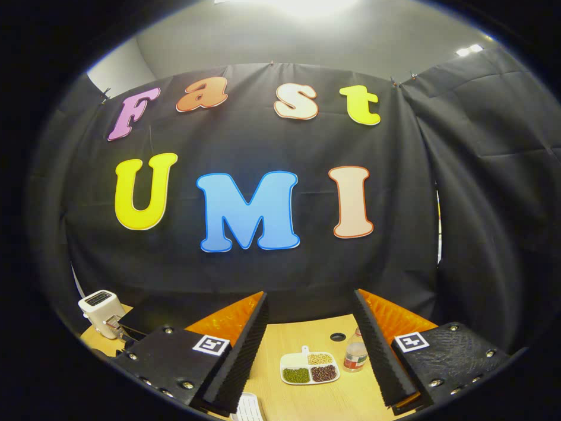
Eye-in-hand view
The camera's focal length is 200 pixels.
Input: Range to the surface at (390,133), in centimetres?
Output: 64.4 centimetres.
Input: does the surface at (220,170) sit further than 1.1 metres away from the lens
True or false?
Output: False
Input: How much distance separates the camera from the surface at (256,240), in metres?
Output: Approximately 0.599 metres.
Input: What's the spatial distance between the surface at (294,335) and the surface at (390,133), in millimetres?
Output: It's about 961 millimetres.
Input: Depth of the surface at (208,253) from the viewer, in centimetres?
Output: About 58.6 centimetres from the camera.
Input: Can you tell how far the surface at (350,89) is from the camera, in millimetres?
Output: Maybe 649 millimetres.
